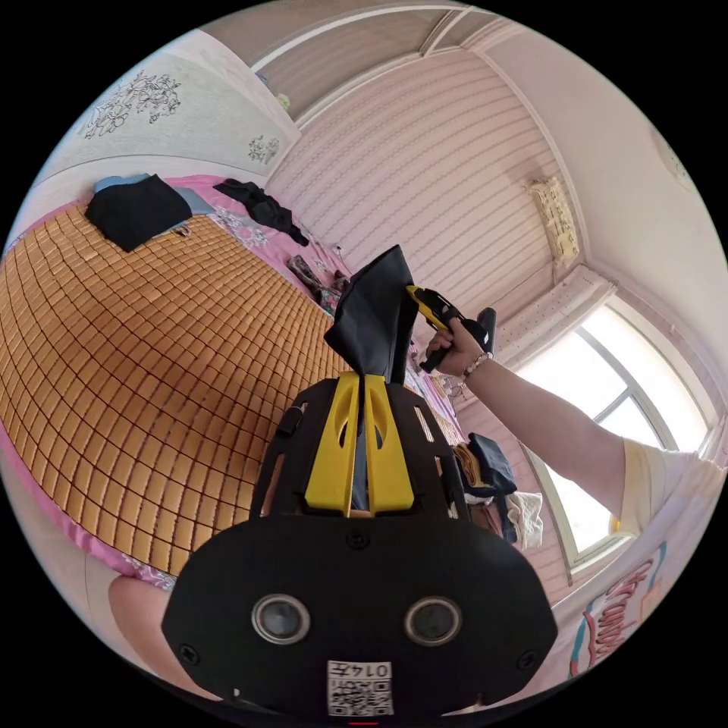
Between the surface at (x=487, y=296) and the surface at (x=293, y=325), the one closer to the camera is the surface at (x=293, y=325).
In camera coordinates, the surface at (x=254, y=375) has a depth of 0.49 metres.
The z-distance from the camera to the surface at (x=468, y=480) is 0.96 metres.
